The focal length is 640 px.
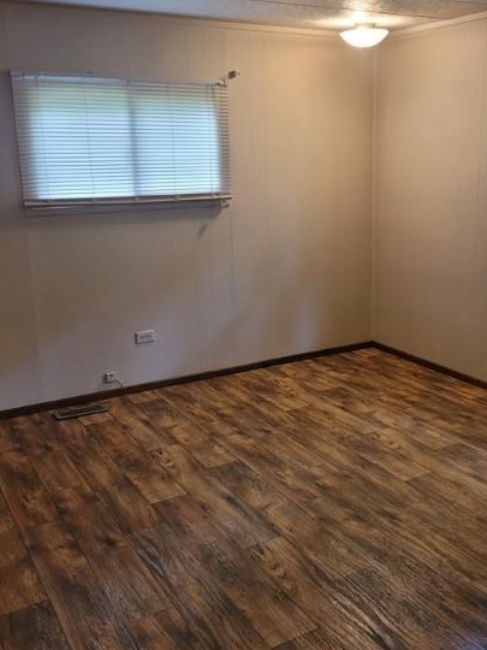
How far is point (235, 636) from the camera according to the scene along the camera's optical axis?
7.02ft

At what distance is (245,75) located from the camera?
4352mm

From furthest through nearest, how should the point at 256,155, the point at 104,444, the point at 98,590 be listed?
the point at 256,155 > the point at 104,444 > the point at 98,590

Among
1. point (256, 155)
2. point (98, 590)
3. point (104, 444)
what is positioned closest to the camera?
point (98, 590)

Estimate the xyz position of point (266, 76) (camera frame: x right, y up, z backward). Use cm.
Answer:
(16, 171, -443)

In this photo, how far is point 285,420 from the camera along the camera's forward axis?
390cm

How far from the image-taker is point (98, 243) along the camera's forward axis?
13.4 ft

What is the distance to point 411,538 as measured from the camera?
263 centimetres

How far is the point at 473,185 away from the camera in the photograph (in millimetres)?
4144

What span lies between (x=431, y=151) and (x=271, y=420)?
2.19 meters

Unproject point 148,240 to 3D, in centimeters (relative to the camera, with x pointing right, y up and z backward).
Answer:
(-62, 56, -426)

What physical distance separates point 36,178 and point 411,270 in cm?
268

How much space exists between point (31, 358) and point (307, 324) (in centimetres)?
205

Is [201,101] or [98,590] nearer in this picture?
[98,590]

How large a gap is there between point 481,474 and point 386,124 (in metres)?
2.80

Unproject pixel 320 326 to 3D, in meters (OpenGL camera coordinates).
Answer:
(0.61, -0.01, -5.07)

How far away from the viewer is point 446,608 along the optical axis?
2210 mm

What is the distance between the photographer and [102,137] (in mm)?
3971

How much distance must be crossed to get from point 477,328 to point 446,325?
0.99ft

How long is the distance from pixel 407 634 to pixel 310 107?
362cm

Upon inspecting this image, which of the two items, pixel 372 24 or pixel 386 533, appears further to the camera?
pixel 372 24

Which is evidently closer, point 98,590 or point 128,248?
point 98,590

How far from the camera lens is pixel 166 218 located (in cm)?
429
